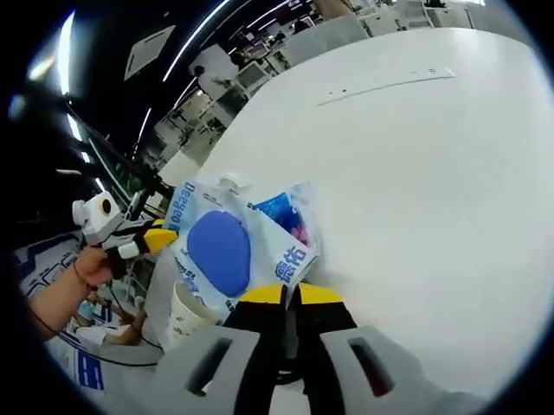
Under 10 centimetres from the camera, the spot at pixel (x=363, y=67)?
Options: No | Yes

No

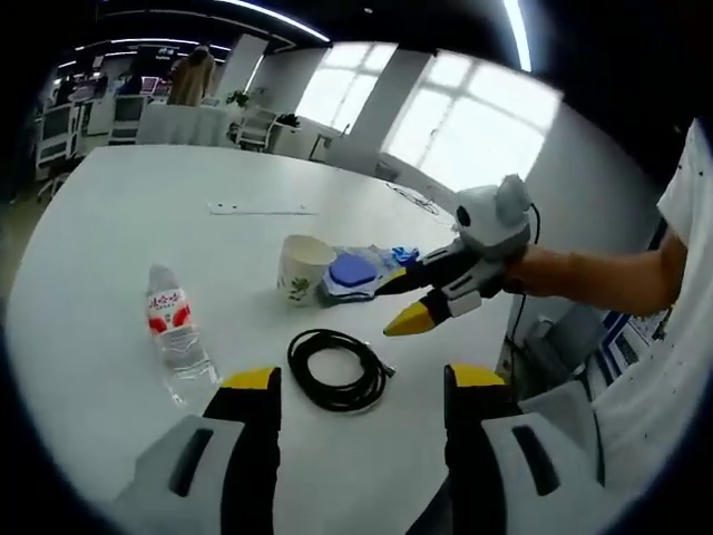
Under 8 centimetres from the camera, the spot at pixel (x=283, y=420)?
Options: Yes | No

No

